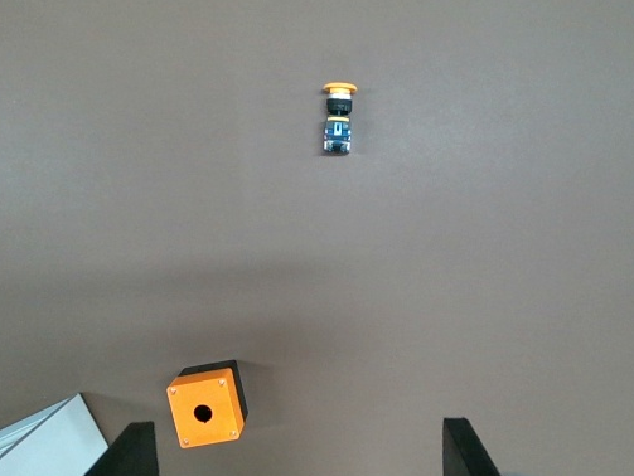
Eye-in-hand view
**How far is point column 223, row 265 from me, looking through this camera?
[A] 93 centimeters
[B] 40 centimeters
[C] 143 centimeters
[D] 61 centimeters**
D

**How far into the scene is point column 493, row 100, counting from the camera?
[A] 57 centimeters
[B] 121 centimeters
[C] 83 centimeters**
A

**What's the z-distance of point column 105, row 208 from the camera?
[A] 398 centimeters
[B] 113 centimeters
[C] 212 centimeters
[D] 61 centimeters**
D

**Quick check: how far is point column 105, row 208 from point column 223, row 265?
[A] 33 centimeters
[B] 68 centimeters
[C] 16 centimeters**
C

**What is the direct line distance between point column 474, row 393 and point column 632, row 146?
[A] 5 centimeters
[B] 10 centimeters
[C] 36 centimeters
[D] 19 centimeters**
C

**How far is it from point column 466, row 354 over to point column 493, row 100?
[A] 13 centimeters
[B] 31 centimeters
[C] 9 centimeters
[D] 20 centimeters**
B

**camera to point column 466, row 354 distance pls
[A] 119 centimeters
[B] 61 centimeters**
B

